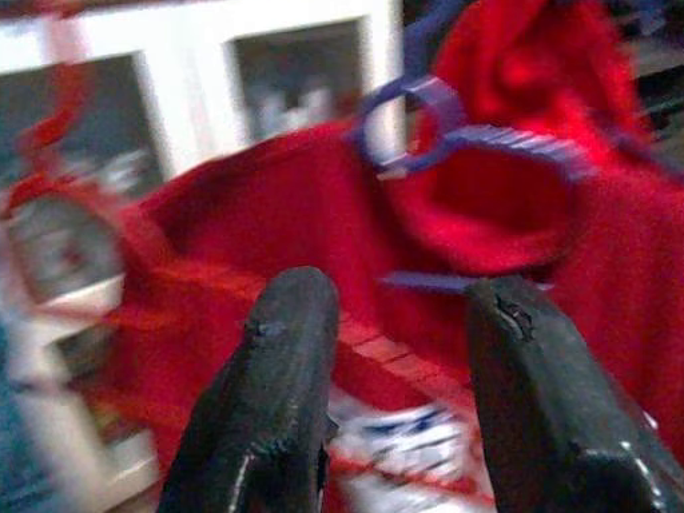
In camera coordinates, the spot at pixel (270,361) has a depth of 7.1 cm.
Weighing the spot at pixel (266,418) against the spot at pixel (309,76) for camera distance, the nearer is the spot at pixel (266,418).
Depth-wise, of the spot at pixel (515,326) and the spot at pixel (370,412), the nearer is the spot at pixel (515,326).
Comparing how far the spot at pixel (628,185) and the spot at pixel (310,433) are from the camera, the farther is the spot at pixel (628,185).
